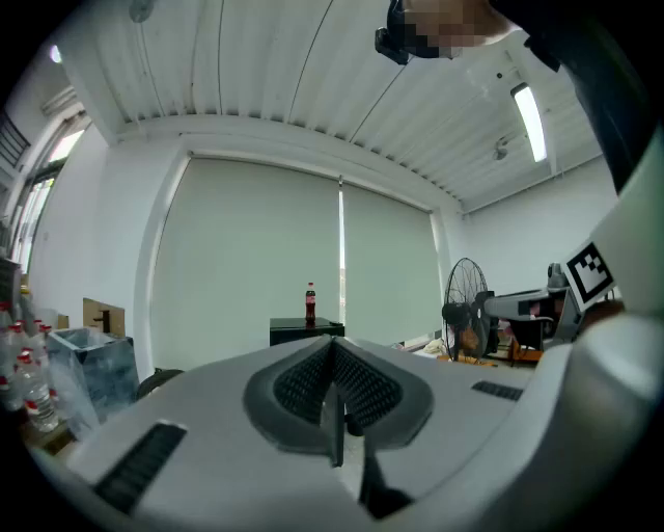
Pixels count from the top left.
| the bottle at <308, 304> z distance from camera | 0.90 metres. |
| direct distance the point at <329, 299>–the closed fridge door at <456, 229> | Not visible. |
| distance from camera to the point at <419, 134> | 1.36 metres. |
